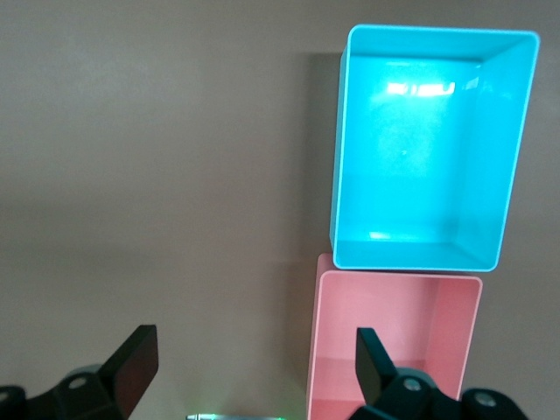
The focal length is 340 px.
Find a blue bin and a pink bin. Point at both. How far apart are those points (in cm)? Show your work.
Blue bin: pixel (434, 98), depth ≈ 52.6 cm
Pink bin: pixel (421, 314), depth ≈ 60.9 cm
Gap across the image ≈ 36.4 cm
Depth gap = 60.9 − 52.6 = 8.3 cm
Total distance = √(gap across the image² + depth gap²) = √(36.4² + 8.3²) = 37.3 cm
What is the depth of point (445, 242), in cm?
57.8
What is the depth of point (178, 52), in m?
0.503
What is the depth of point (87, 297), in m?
0.592
